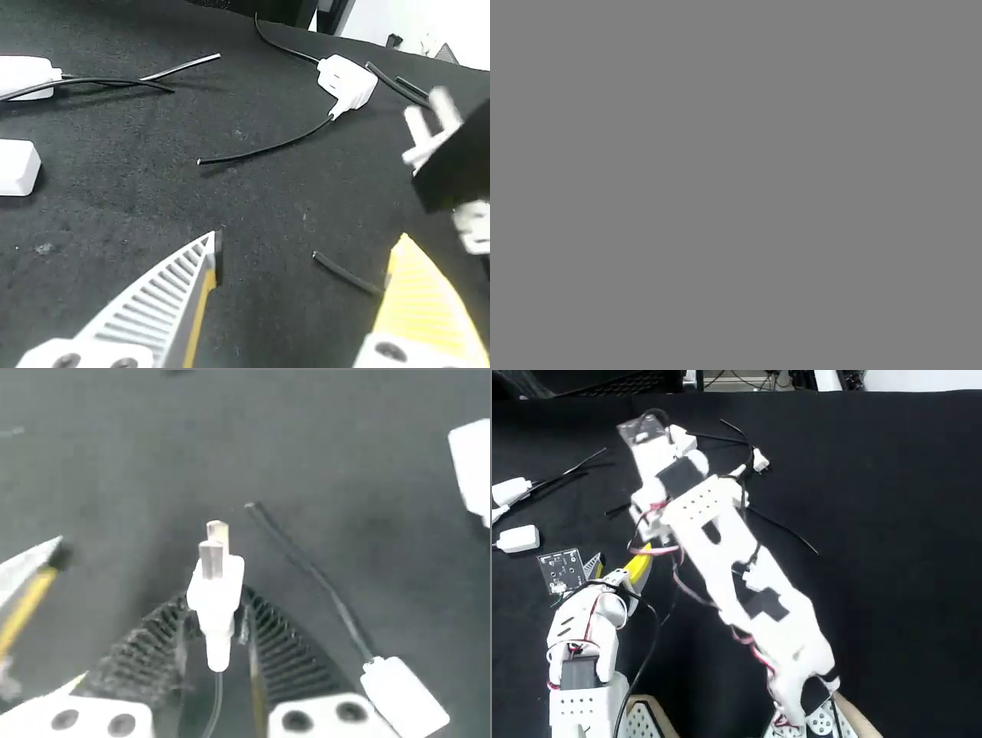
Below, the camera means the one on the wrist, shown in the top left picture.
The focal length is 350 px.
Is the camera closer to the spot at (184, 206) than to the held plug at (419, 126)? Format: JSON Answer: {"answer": false}
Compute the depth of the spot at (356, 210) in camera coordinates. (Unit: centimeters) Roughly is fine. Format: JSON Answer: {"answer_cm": 24}
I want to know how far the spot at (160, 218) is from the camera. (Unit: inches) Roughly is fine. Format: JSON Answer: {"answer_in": 8}
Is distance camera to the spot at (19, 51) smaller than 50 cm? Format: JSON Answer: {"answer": true}
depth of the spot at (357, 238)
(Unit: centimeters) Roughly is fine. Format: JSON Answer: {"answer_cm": 23}
